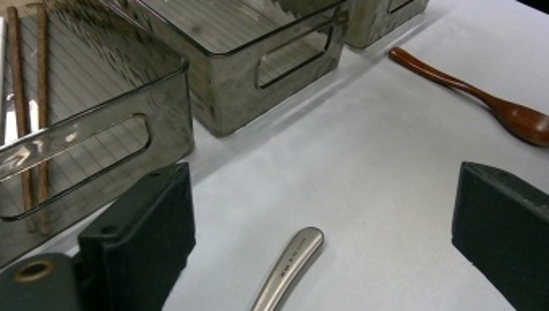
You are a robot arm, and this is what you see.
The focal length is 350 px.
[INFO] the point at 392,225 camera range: 24 cm
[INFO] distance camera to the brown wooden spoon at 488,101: 31 cm
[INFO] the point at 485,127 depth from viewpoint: 31 cm
